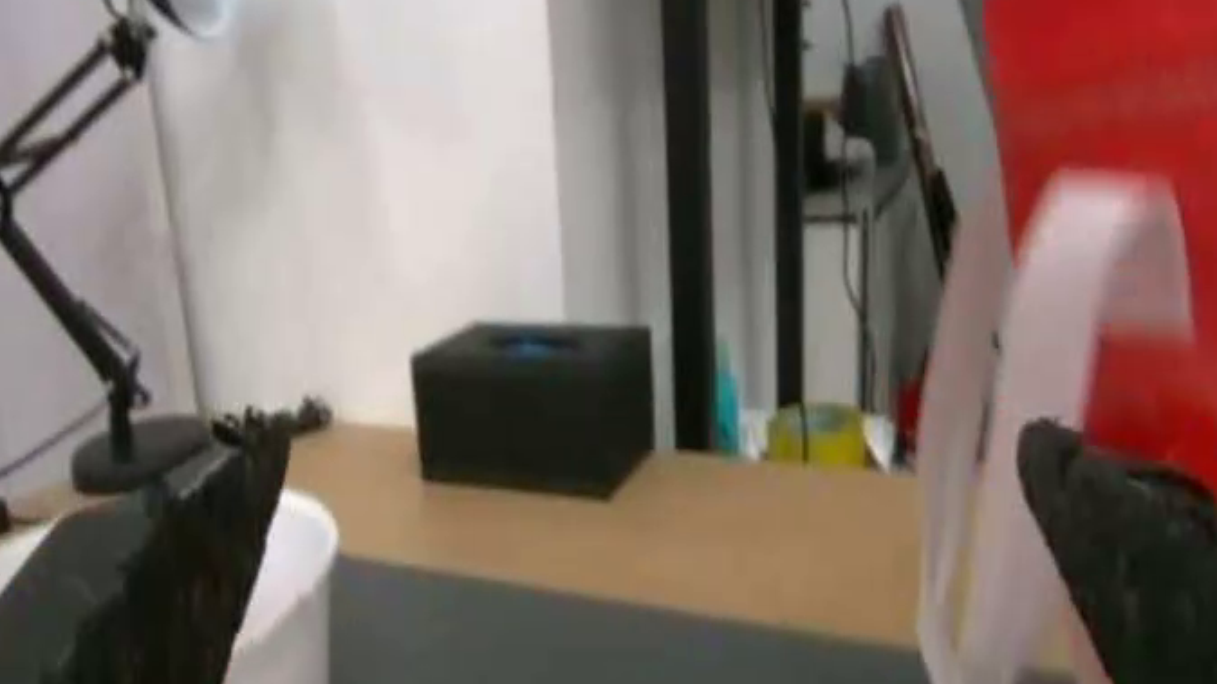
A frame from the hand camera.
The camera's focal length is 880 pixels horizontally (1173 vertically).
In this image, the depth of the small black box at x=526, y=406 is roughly 79.5 centimetres.
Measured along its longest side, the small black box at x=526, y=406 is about 22.6 centimetres.
